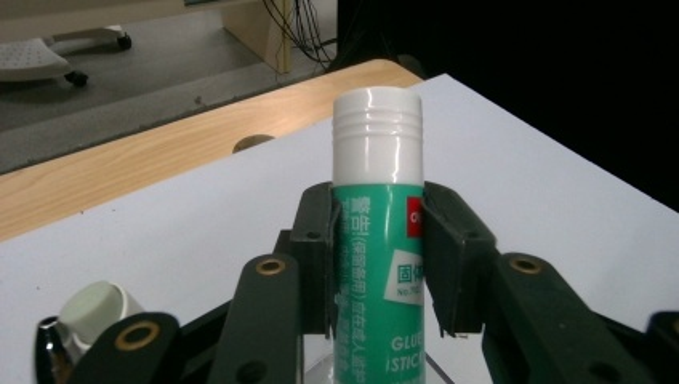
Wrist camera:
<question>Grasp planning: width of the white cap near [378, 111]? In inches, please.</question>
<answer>Around 0.8 in</answer>
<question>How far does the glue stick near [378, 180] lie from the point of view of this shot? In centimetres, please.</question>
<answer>Around 7.8 cm</answer>
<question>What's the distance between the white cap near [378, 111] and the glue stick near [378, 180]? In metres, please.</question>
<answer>Around 0.016 m</answer>
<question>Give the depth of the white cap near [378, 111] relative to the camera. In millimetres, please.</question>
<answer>Around 80 mm</answer>
